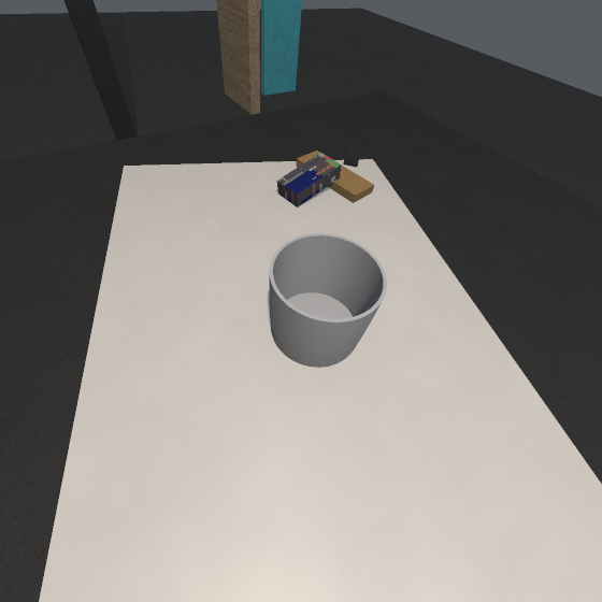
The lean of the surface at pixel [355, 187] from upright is 89°.
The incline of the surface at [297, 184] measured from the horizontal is 10°.
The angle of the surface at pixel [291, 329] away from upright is 1°.
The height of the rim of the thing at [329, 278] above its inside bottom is 3.1 inches.
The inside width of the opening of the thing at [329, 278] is 3.5 inches.
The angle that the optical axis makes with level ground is 52°.
